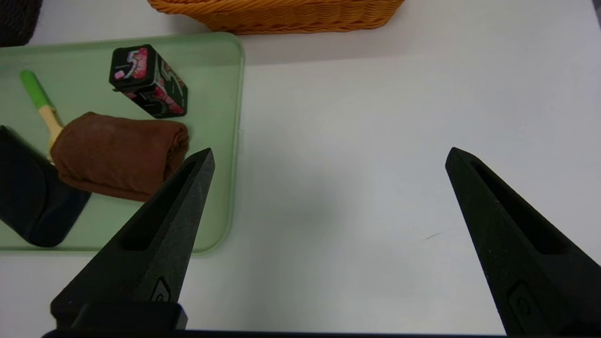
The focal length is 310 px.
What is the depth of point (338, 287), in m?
0.29
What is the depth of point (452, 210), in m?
0.30
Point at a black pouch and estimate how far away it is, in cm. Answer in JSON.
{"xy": [42, 204], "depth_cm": 30.8}
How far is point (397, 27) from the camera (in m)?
0.36
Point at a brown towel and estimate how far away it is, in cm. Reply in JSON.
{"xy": [118, 154], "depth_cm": 28.4}
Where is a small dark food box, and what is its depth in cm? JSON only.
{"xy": [144, 79], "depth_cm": 28.1}
